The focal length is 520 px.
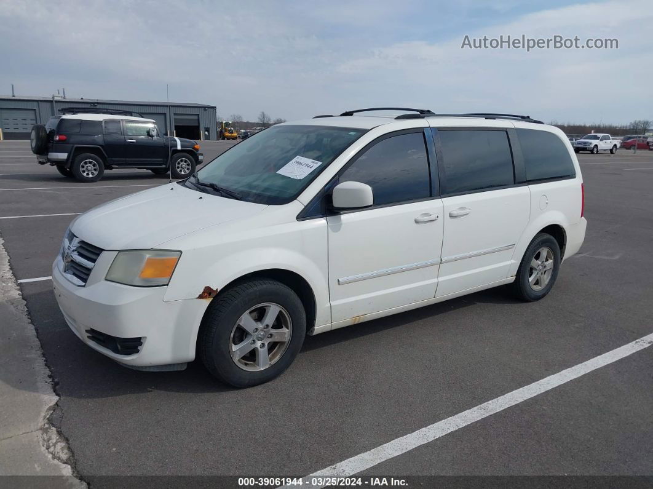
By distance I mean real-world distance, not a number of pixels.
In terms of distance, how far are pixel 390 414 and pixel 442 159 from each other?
2163mm

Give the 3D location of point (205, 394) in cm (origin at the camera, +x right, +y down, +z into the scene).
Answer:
(-80, 98, 344)

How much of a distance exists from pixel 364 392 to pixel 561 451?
1.23 meters

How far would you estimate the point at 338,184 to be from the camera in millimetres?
3650

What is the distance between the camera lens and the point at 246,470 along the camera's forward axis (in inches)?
107

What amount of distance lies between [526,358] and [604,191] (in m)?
13.4

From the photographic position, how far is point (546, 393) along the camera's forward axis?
140 inches

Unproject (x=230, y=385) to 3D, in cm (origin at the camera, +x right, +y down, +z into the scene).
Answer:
(-63, 93, 346)

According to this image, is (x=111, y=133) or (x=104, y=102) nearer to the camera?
(x=111, y=133)

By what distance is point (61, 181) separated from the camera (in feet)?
47.3

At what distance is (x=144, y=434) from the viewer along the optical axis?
2.99 metres

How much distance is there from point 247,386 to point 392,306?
4.34ft

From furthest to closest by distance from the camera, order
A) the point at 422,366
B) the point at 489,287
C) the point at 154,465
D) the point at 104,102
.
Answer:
the point at 104,102, the point at 489,287, the point at 422,366, the point at 154,465

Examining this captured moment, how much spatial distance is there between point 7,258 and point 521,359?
232 inches

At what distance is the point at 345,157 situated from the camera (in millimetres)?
3818

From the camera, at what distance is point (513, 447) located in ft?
9.75

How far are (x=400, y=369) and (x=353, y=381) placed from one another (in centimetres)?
41

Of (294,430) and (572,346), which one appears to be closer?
(294,430)

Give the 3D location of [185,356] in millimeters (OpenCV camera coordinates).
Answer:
(-879, 697, 3268)

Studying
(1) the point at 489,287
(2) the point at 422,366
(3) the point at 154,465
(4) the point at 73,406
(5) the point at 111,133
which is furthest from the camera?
(5) the point at 111,133

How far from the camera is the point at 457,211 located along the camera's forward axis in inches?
170

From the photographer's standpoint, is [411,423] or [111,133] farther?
[111,133]

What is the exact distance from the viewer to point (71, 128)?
14000mm
